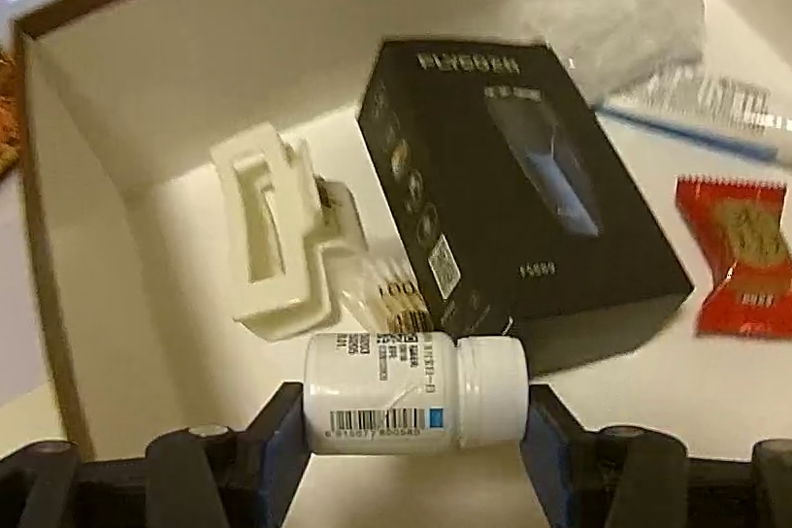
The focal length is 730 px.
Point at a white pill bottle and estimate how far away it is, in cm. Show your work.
Pixel: (415, 392)
Edges: (303, 394), (527, 394)
Size in the image = 527 − 303 = 224 px
True size ≈ 4.6 cm
Distance from the camera = focal length × true size ÷ size in the image = 730 × 4.6 ÷ 224 = 15.0 cm
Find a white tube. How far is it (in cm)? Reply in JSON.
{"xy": [726, 114], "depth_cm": 30.5}
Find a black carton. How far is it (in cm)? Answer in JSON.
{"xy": [512, 196], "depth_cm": 23.8}
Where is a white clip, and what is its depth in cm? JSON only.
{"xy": [275, 235], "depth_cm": 27.8}
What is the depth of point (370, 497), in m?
0.246
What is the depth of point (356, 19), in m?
0.304
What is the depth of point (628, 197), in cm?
25.8
